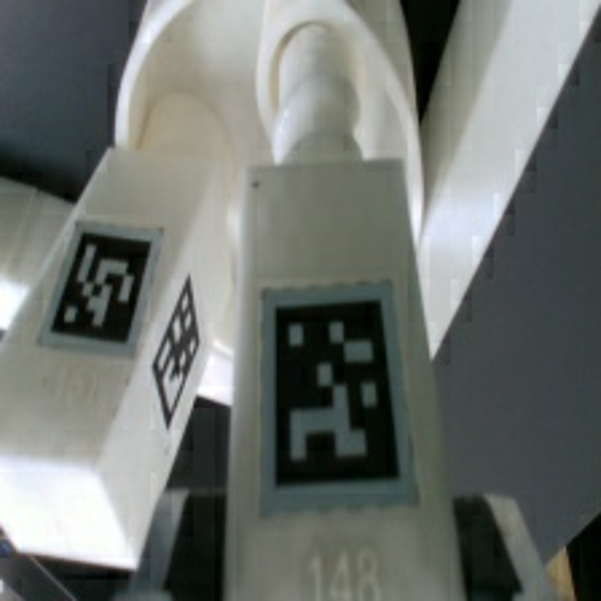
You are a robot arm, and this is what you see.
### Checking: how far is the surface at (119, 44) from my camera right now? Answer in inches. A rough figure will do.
Its depth is about 6 in.

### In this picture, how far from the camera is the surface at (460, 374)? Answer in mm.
Its depth is about 223 mm.

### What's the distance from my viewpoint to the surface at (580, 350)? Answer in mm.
Around 206 mm.

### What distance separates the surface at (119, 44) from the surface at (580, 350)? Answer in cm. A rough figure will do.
Around 22 cm.

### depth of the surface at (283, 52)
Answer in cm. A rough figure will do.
Somewhere near 11 cm.

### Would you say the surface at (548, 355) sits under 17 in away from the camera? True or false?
True.

